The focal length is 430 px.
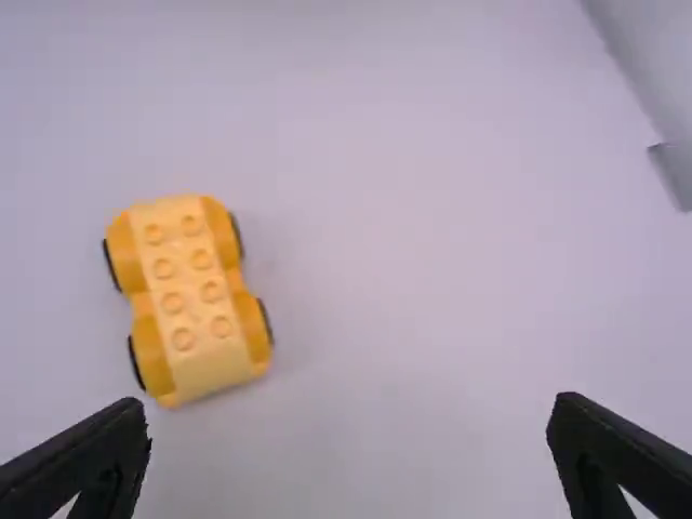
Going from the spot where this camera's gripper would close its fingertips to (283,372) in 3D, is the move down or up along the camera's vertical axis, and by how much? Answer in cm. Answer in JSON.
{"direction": "down", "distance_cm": 2.1}

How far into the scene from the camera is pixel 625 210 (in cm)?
33.9

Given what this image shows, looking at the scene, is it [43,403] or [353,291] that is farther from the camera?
[353,291]

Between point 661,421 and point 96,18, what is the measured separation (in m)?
0.44

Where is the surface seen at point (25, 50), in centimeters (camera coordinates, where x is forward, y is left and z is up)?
(23.6, 18.1, 12.0)

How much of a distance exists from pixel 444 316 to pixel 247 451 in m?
0.13

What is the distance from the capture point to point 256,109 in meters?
0.27

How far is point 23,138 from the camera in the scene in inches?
8.69

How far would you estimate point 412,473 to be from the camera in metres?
0.22

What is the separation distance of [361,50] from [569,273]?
22.0 cm

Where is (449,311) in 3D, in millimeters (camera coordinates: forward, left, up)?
(261, -63, -29)

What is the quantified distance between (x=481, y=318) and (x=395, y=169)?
0.11 meters

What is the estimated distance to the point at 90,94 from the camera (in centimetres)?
23.9

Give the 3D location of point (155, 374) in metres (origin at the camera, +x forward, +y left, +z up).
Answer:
(0.176, 0.080, -0.046)

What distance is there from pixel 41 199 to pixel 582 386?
0.33 metres

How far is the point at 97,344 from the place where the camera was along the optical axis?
20.0 cm

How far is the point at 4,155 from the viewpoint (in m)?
0.21

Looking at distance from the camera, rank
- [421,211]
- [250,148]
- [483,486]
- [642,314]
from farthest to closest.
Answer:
[642,314] → [421,211] → [250,148] → [483,486]

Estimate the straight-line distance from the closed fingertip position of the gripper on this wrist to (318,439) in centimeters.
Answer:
13.2

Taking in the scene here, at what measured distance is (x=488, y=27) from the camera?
14.28 inches

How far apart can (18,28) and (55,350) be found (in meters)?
0.19

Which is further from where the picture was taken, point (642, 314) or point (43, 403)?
point (642, 314)

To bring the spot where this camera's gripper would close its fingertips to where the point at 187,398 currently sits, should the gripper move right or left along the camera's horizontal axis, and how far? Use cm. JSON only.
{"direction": "left", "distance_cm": 7.1}

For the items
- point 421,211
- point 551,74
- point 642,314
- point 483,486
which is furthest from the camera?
point 551,74

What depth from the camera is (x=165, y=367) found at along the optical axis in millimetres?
176

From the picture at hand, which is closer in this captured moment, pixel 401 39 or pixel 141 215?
pixel 141 215

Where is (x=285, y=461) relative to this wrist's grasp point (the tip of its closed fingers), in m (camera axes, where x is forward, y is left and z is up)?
(0.112, 0.031, -0.062)
